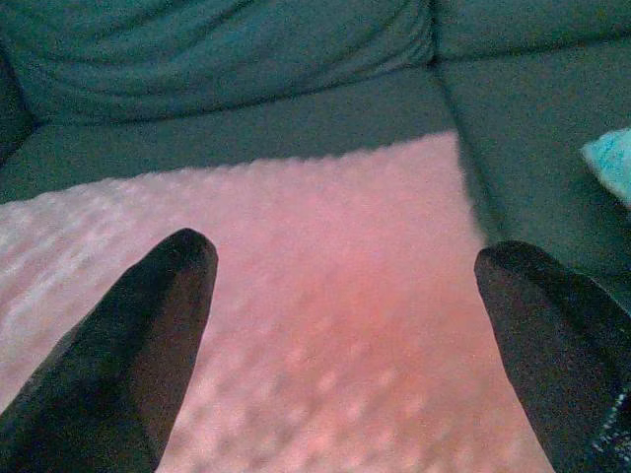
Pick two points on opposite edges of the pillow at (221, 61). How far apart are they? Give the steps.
Actual size ≈ 44.6 cm
Edge pixels: (12, 61), (427, 61)
Size in pixels = 427 - 12 = 415 px
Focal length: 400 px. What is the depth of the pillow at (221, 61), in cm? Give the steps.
Depth = focal length * actual size / size in pixels = 400 * 44.6 / 415 = 43.0 cm
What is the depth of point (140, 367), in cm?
6.1
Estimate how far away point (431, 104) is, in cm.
39.8
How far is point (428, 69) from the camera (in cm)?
44.5
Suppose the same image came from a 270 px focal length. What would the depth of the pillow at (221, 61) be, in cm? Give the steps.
Depth = focal length * actual size / size in pixels = 270 * 44.6 / 415 = 29.0 cm
